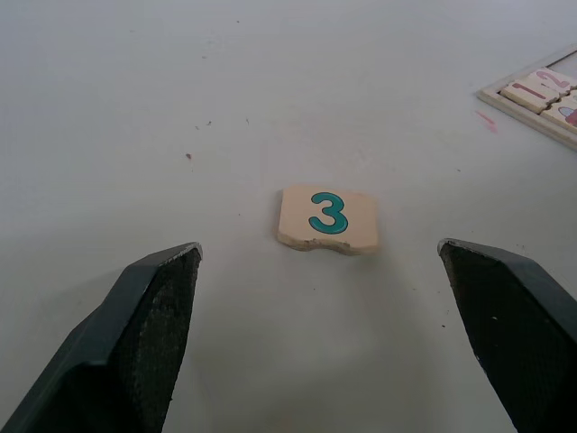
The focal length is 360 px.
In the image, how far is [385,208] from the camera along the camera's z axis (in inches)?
5.71

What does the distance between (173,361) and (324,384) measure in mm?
43

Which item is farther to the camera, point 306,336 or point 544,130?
point 544,130

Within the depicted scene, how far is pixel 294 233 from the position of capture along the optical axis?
0.409ft

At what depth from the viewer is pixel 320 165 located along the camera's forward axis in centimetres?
15.7

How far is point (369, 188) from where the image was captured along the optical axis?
15.2 centimetres

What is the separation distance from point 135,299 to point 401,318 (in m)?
0.082

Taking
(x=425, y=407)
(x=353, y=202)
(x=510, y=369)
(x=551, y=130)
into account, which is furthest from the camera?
(x=551, y=130)

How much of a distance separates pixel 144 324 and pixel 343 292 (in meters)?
0.069

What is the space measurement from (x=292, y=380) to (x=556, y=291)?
0.065 m

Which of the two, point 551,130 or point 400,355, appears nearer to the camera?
point 400,355

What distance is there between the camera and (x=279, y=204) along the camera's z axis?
0.138 metres

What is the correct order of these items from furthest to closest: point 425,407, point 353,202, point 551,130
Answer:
point 551,130
point 353,202
point 425,407

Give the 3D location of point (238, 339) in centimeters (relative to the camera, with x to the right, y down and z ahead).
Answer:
(-1.5, 3.5, 10.1)

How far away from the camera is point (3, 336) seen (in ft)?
0.304

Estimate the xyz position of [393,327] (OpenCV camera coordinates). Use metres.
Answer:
(0.032, 0.035, 0.110)

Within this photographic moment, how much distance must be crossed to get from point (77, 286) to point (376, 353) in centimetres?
9.1

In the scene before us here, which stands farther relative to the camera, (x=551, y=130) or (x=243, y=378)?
(x=551, y=130)

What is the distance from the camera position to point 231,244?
12.2cm

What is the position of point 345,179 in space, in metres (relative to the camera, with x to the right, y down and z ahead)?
(0.024, -0.015, 0.153)

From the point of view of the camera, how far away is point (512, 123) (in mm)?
208

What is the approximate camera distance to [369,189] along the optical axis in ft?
0.495

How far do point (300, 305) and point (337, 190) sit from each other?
50mm
